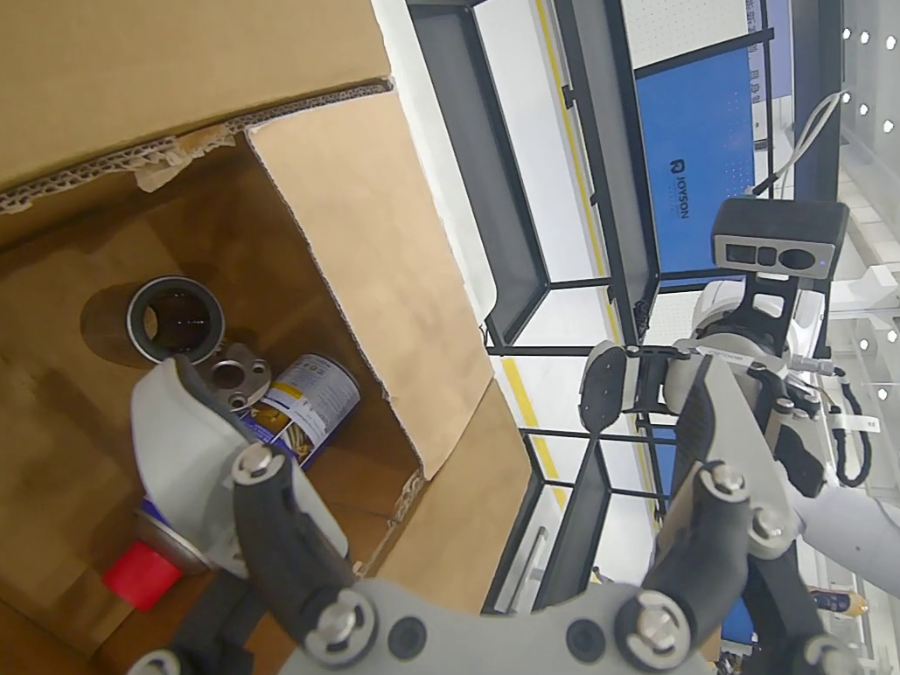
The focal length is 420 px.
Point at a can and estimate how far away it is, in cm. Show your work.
Location: (316, 394)
Opposite edges: (275, 380), (334, 431)
Size in the image = sqrt((334 - 275)^2 + (431 - 380)^2) = 78 px
Real size: about 5.8 cm
Depth = focal length * real size / size in the image = 420 * 5.8 / 78 = 31.2 cm
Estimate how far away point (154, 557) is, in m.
0.233
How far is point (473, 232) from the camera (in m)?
0.646
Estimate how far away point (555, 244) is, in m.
2.658
